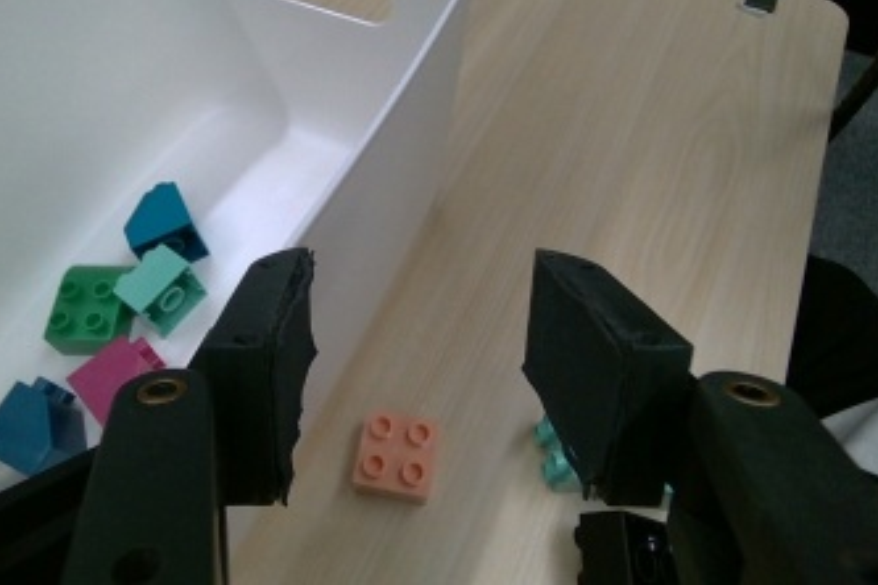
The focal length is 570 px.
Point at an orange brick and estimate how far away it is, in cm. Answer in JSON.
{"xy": [396, 457], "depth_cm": 23.6}
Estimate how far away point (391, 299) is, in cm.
29.6
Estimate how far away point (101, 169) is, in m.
0.309
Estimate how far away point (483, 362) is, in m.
0.278
